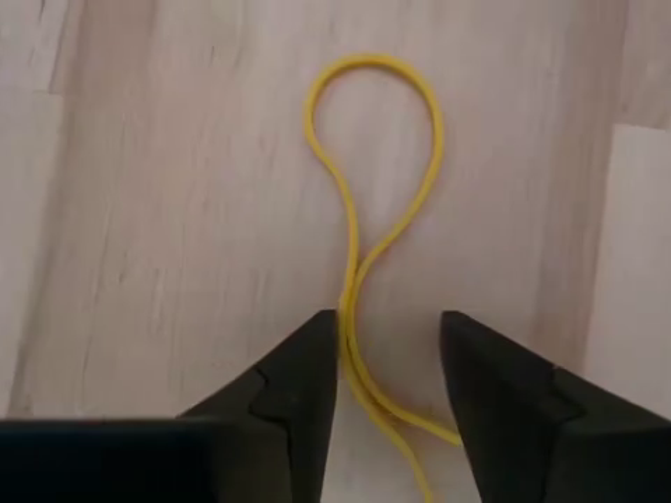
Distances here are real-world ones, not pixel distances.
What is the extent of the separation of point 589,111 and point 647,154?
18 mm

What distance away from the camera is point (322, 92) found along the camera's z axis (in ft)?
0.367

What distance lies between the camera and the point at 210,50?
114mm

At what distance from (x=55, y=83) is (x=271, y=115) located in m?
0.055

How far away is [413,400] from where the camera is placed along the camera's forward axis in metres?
0.107

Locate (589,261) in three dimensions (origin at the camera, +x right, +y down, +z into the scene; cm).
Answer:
(6.1, 0.3, 10.7)

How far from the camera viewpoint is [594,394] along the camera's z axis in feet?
0.207

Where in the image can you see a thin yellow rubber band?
[372, 140]

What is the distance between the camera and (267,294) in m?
0.110

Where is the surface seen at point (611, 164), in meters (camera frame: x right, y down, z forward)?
(0.067, -0.021, 0.108)

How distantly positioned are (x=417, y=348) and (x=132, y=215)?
0.251ft

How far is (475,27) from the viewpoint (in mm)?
111

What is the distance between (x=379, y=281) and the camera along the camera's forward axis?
109mm

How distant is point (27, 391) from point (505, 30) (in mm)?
147

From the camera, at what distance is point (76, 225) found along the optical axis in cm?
11.3
